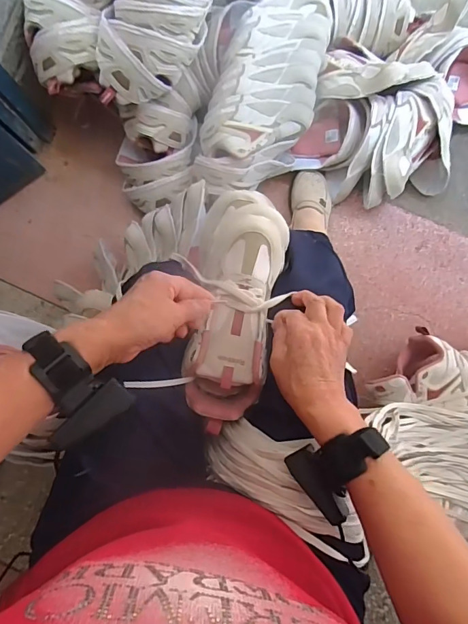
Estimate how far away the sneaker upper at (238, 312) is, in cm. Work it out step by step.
Edges: (231, 191), (217, 434)
Real size ≈ 29.2 cm
Apparent size = √((231 - 217)² + (434 - 191)²) = 243 px
Focal length ≈ 420 px
Depth = focal length × real size / apparent size = 420 × 29.2 / 243 = 50.5 cm
